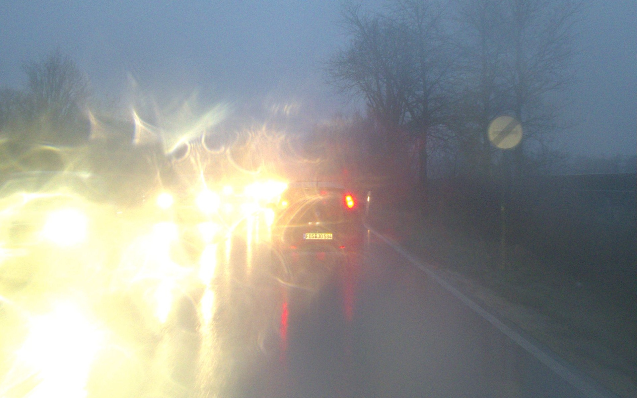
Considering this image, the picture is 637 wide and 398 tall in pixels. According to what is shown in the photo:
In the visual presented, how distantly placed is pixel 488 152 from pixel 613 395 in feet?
36.2

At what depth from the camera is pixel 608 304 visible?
49.0 ft

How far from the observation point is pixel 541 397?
19078 mm

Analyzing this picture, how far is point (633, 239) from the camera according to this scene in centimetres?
2325

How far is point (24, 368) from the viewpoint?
356 inches

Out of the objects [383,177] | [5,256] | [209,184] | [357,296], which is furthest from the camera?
[383,177]

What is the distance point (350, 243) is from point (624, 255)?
6960mm

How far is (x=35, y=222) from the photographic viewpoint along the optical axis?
16.7 metres

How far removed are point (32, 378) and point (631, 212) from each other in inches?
659

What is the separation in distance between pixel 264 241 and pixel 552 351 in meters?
9.01

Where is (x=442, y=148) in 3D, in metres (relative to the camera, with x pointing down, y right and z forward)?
(-0.78, 2.12, 19.15)

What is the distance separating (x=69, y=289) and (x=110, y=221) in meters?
1.17

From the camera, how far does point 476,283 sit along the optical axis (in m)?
17.0

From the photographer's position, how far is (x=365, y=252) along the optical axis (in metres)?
19.1

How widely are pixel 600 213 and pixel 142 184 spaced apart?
23589 mm

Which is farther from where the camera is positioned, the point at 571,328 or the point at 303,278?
the point at 303,278

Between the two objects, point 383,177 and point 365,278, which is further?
point 383,177

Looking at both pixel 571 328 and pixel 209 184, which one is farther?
pixel 209 184

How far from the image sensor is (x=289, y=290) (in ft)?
62.8

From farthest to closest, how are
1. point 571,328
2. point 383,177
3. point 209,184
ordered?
point 383,177 → point 209,184 → point 571,328

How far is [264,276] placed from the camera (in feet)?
62.9

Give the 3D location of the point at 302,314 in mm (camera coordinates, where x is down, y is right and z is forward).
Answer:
(2021, -242, 19305)

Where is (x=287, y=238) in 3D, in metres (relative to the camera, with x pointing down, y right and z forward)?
(0.74, -0.49, 19.47)
